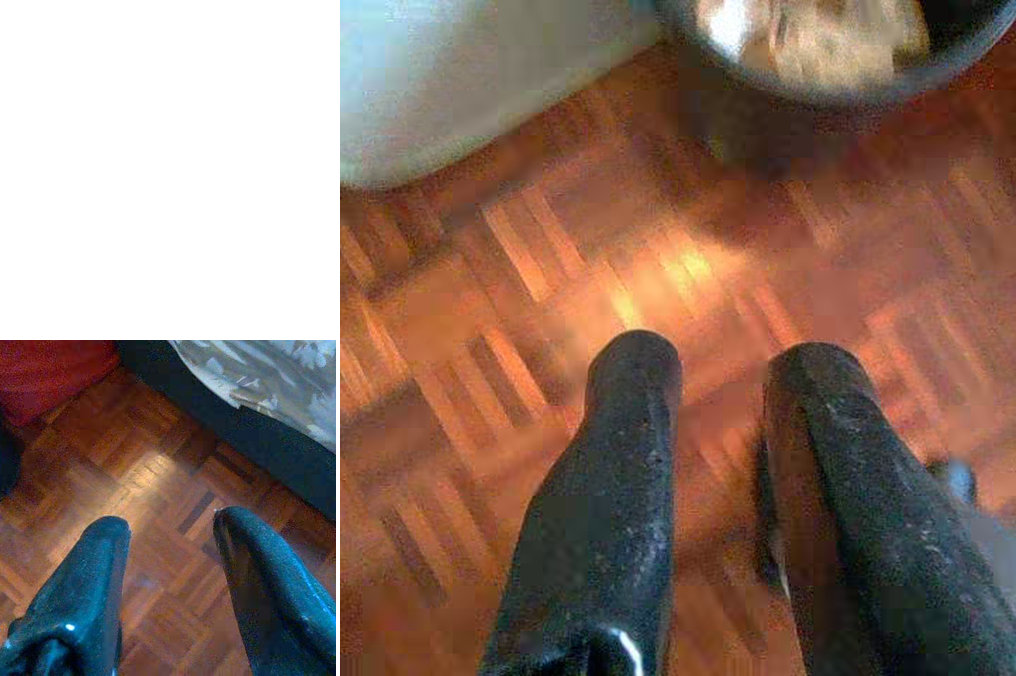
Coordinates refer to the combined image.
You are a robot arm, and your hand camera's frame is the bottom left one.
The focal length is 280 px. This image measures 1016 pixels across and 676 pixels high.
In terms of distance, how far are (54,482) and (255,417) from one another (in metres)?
0.497

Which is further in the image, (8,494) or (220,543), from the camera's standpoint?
(8,494)

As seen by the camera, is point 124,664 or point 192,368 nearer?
point 192,368

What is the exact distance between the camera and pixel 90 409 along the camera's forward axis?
0.719 m

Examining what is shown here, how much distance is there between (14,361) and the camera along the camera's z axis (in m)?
0.532

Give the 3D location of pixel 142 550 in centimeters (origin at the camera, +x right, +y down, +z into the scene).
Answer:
(-6.2, 10.3, 69.4)

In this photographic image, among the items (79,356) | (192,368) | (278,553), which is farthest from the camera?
(79,356)

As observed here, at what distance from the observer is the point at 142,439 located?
28.29 inches

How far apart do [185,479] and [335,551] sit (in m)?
0.406

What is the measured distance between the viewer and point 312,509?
0.685 metres

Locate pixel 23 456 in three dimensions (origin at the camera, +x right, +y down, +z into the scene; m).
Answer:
(-0.365, -0.130, 0.712)

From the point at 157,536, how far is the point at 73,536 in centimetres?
20.6

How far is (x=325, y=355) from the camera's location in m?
0.313

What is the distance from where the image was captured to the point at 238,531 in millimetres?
82

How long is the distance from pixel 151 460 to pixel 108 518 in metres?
0.636

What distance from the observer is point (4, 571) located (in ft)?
2.259

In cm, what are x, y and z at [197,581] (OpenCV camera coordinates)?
(7.0, 17.6, 68.4)

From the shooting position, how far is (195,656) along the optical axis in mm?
667

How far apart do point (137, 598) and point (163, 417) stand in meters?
0.454

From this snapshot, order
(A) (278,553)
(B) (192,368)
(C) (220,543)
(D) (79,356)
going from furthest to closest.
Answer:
(D) (79,356)
(B) (192,368)
(C) (220,543)
(A) (278,553)

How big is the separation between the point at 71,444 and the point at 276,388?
50.8cm

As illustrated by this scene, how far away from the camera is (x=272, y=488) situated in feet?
2.290

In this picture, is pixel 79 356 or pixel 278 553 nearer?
pixel 278 553
